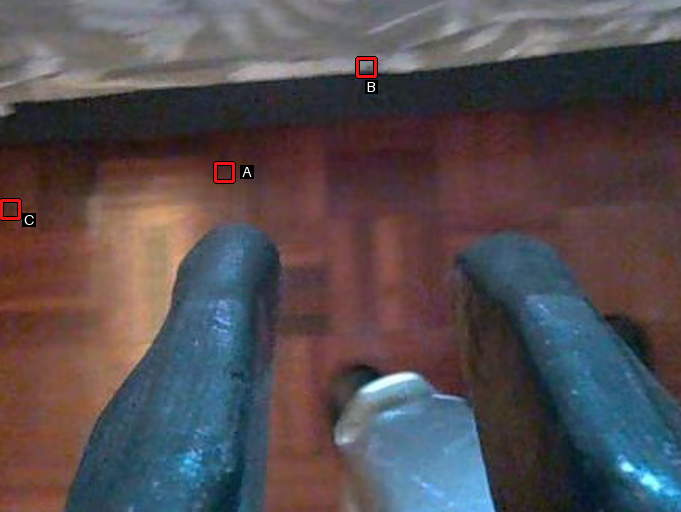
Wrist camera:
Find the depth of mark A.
0.699 m
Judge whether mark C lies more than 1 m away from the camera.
No
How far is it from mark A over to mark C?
0.251 m
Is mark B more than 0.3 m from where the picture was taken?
Yes
